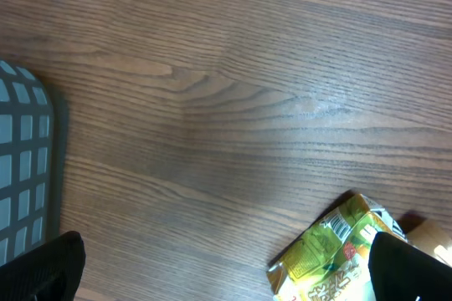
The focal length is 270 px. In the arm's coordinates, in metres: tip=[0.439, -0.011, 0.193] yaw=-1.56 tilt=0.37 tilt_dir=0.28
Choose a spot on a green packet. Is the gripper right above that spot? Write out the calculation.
Green packet: pixel (318, 272)
Going straight down, the gripper lands at: (240, 164)
Error right in the image: about 0.078 m
Error up in the image: about -0.098 m
Image right, in the arm's axes = (cos(yaw), sin(yaw)) = (cos(-1.56), sin(-1.56)) = (0.011, -1.000)
Image up, in the arm's axes = (-sin(yaw), cos(yaw)) = (1.000, 0.011)
Move = error right * image right + error up * image up = 0.078 * (0.011, -1.000) + (-0.098) * (1.000, 0.011) = (-0.097, -0.079) m
Goal = tip + move = (0.439, -0.011) + (-0.097, -0.079) = (0.342, -0.090) m
Distance to move = sqrt((-0.097)^2 + (-0.079)^2) = 0.125 m
Lined up (within 0.02 m)? 0.125 >= 0.02, so no
